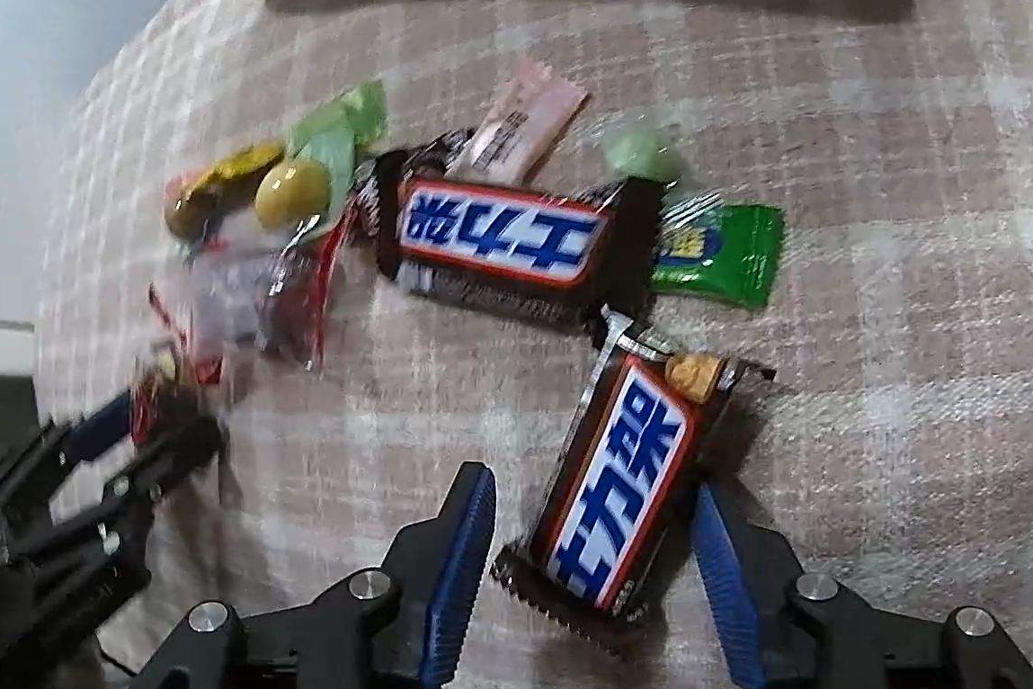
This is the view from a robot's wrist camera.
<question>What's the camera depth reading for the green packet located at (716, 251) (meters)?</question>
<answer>Around 0.12 m.</answer>
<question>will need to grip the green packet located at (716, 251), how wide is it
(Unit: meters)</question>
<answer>Around 0.03 m.</answer>
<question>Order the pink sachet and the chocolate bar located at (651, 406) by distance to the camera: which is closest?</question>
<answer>The chocolate bar.</answer>
